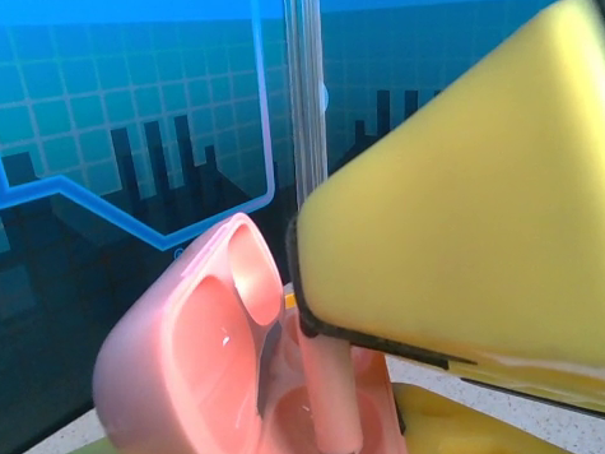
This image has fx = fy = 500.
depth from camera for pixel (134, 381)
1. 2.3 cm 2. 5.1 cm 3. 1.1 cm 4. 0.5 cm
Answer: 2
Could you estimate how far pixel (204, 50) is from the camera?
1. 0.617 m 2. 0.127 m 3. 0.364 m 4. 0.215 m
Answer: 1
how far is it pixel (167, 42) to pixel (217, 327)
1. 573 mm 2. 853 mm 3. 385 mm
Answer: 1
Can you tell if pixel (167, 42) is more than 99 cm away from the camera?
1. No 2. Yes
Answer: 1
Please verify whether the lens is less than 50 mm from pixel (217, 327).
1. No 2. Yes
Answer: 1
